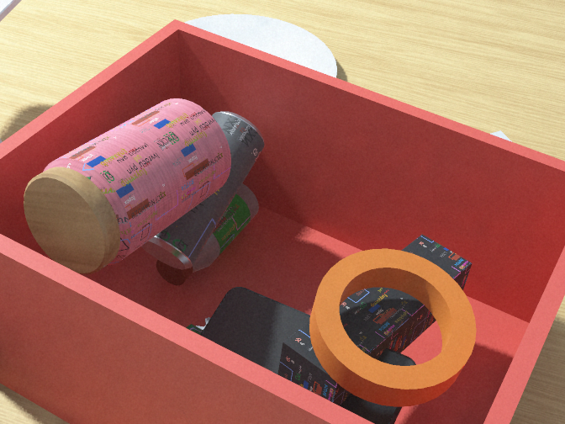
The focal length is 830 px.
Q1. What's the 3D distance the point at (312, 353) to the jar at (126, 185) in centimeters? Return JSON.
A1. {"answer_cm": 16.6}

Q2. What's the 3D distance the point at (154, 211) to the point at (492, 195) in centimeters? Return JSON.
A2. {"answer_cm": 27.7}

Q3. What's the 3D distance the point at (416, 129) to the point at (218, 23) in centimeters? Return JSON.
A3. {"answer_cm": 45.8}

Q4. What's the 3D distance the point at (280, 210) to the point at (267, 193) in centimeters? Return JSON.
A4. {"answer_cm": 2.1}

